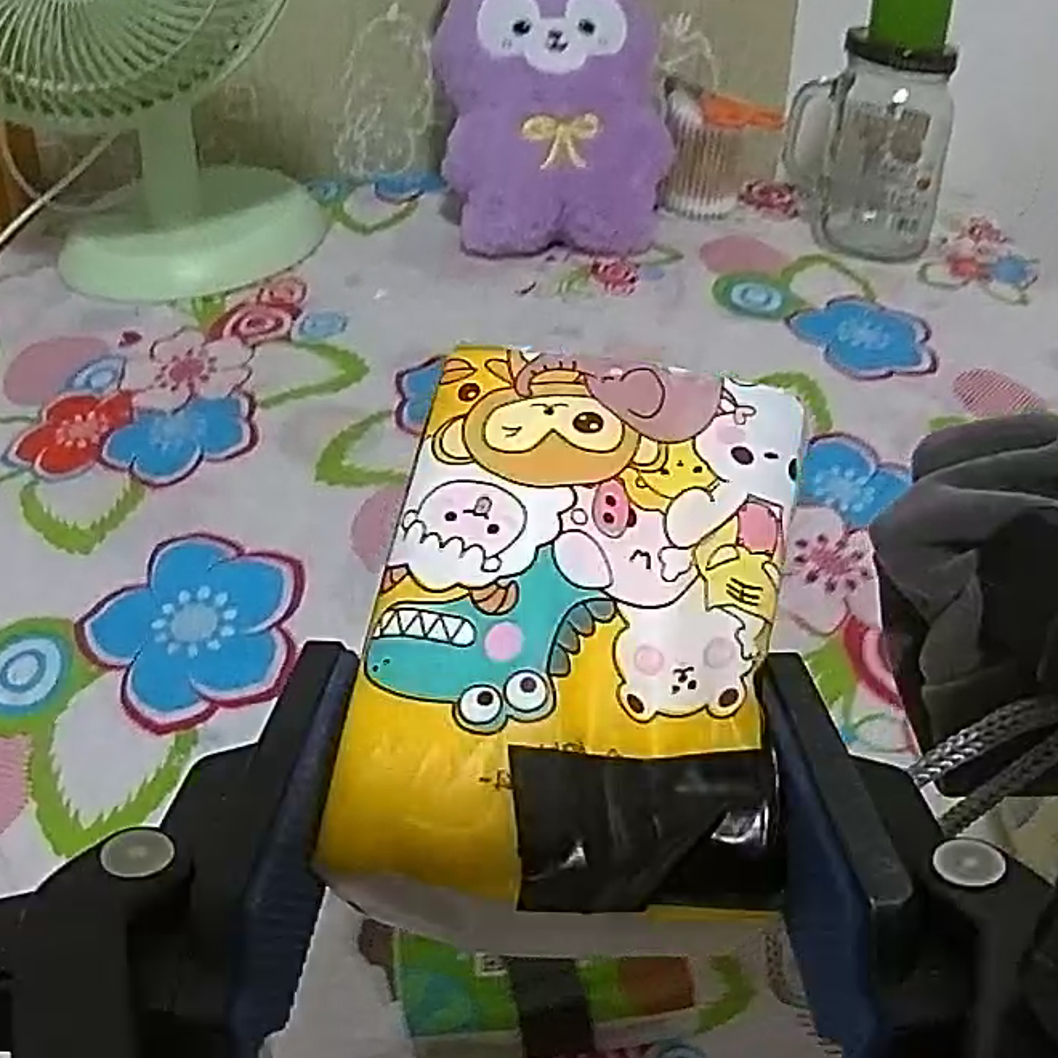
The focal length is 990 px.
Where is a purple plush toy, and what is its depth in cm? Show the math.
Position in the image: (552, 96)
Edges: (445, 101), (655, 82)
Size in the image = √((655 − 445)² + (101 − 82)²) = 211 px
Physical size ≈ 13.1 cm
Distance from the camera = focal length × physical size / size in the image = 990 × 13.1 / 211 = 61.5 cm
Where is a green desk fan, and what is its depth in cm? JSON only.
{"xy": [103, 0], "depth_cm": 40.3}
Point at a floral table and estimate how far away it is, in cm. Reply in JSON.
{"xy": [151, 449], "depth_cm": 42.2}
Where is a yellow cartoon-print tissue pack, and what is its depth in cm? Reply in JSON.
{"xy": [584, 561], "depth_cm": 11.6}
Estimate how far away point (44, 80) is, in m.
0.428
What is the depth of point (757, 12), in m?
0.658
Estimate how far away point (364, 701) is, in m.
0.103
